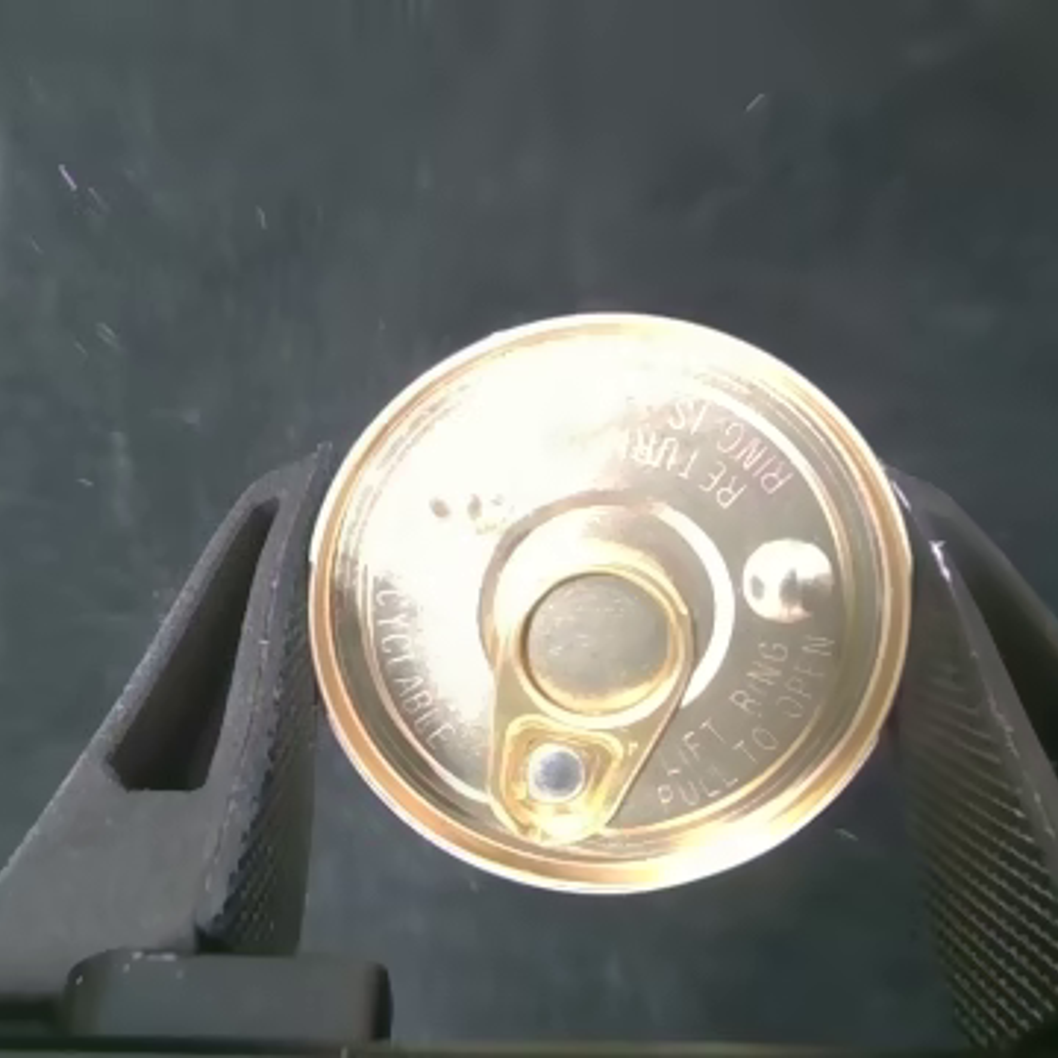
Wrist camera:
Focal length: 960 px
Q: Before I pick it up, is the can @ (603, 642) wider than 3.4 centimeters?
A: yes
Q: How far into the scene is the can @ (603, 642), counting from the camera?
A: 10.1 centimeters
